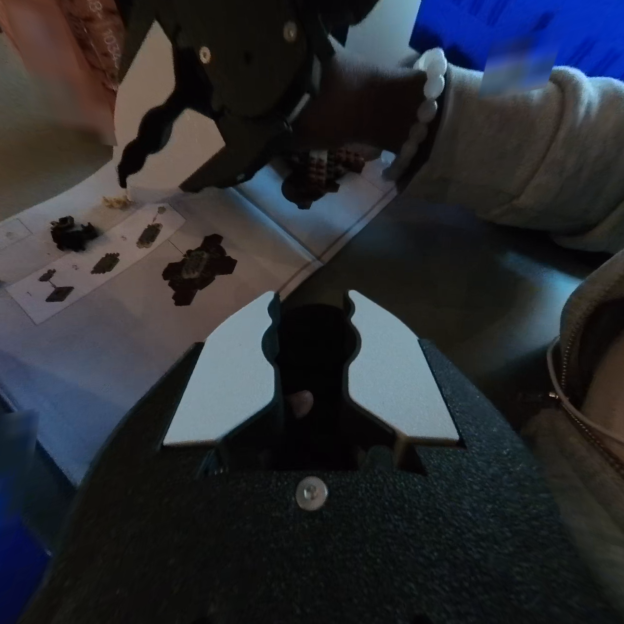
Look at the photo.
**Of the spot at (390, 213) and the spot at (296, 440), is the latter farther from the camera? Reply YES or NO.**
NO

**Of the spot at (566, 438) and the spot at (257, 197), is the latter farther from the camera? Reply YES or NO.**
YES

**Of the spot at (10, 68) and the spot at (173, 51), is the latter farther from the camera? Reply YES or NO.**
NO

